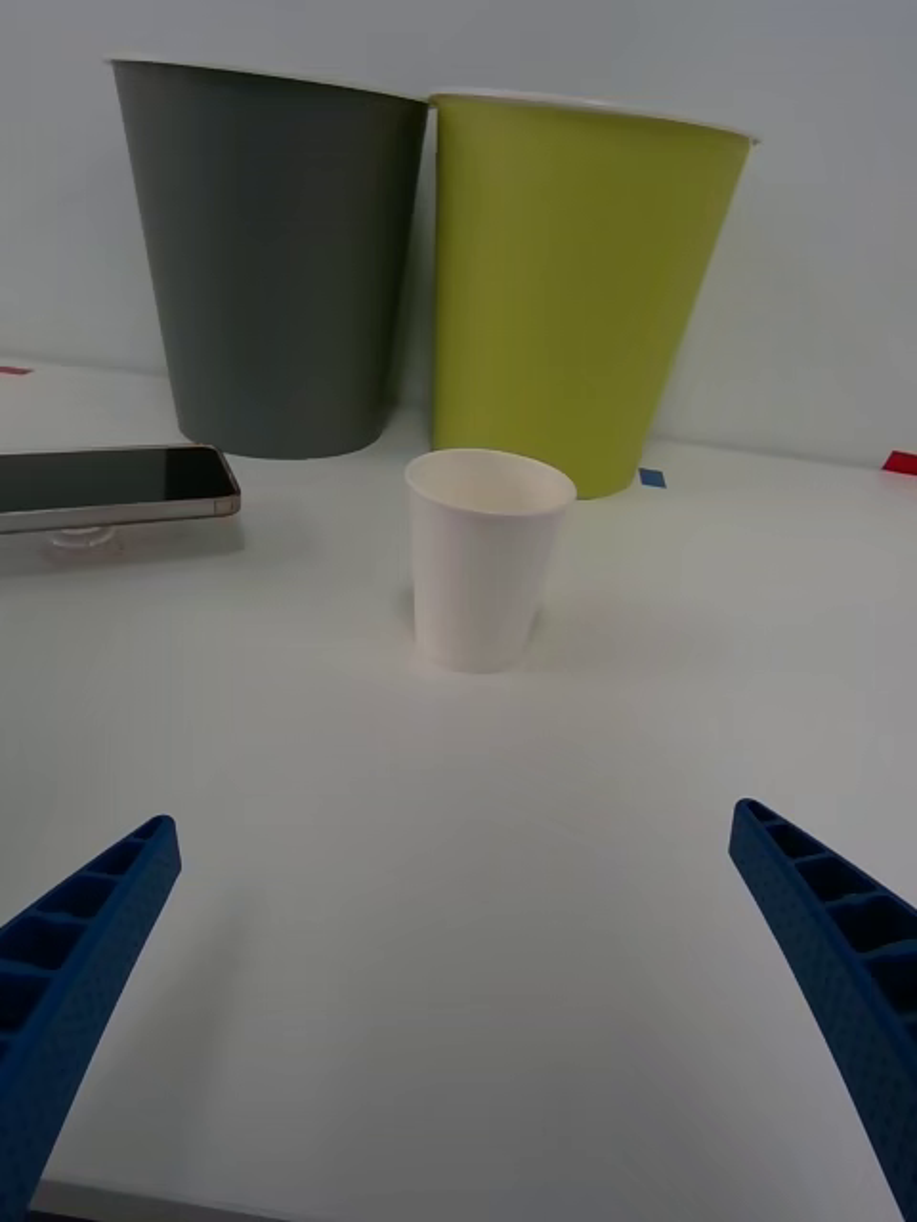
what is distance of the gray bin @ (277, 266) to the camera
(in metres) The gray bin @ (277, 266) sits about 0.46 metres away.
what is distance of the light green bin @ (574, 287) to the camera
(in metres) The light green bin @ (574, 287) sits about 0.44 metres away.
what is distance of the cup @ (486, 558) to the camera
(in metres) The cup @ (486, 558) sits about 0.30 metres away.
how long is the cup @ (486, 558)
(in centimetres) I'd say 10 centimetres.
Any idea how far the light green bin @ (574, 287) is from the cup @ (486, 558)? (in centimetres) They're about 23 centimetres apart.
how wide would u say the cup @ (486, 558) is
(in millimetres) It measures about 58 millimetres.
